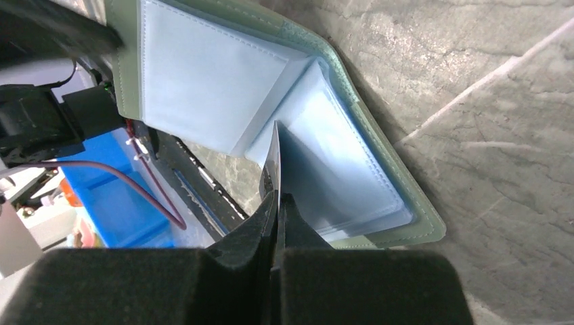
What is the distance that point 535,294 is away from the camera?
9.6cm

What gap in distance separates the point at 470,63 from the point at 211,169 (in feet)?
0.78

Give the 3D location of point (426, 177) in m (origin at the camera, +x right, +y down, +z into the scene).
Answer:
(0.049, 0.006, 0.107)

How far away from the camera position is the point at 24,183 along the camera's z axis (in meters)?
1.10

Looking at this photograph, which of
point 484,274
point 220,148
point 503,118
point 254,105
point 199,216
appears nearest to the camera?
point 503,118

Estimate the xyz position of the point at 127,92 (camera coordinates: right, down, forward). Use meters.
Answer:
(-0.079, -0.033, 0.140)

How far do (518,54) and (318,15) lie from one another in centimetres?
6.7

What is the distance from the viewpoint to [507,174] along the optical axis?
8.6 centimetres

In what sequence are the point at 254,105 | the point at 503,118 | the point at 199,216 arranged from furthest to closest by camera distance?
the point at 199,216 → the point at 254,105 → the point at 503,118

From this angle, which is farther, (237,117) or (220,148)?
(220,148)

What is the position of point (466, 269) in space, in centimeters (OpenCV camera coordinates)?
(6.7, 4.2, 11.2)

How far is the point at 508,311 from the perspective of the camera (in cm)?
10.6

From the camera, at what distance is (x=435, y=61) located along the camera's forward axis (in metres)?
0.09

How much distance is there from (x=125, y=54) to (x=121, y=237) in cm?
51.9

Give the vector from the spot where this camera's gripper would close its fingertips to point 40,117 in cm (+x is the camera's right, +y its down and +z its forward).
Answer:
(-28.6, -6.9, 18.8)

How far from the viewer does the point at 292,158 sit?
145mm

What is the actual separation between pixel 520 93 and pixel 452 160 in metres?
0.03

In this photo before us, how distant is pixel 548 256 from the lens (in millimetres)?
87

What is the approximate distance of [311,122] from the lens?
0.420ft

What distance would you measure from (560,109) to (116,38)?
0.15m

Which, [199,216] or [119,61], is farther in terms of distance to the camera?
[199,216]

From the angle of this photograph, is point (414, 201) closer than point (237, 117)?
Yes

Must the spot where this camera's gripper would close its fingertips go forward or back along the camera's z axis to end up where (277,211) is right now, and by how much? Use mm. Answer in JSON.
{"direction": "back", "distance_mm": 35}

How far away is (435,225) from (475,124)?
1.62 inches

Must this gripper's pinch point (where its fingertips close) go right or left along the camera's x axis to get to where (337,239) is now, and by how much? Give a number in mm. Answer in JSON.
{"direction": "right", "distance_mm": 28}

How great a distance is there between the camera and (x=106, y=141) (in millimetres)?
621

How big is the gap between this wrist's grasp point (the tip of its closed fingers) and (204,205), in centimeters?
21.8
